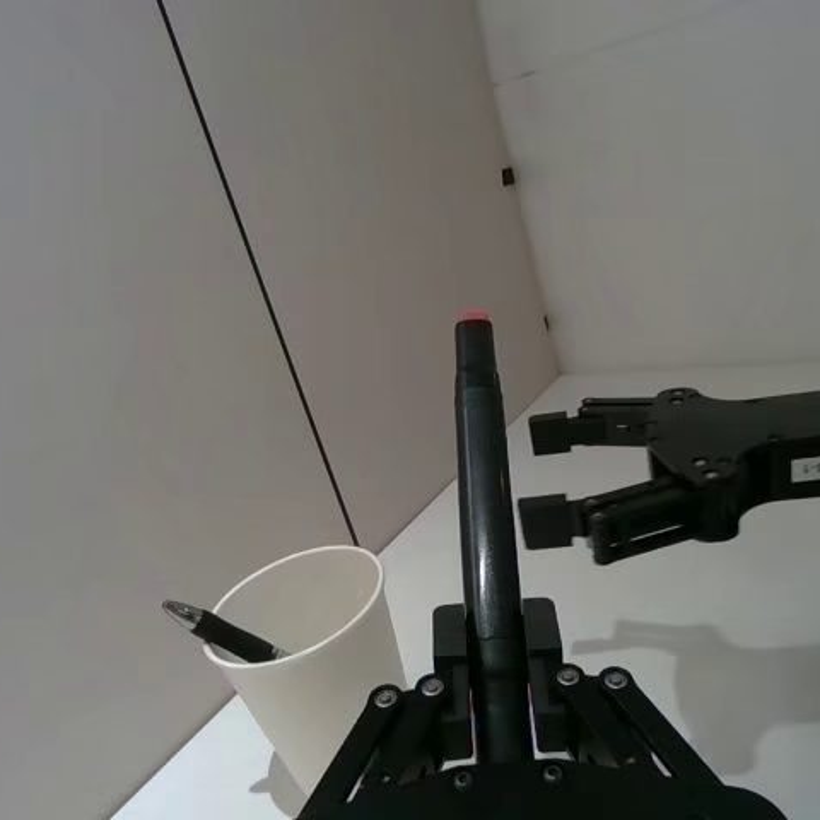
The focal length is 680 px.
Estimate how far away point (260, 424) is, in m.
0.472
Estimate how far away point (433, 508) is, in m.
0.625
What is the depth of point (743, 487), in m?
0.247
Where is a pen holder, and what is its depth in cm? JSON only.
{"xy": [316, 602], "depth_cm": 35.9}
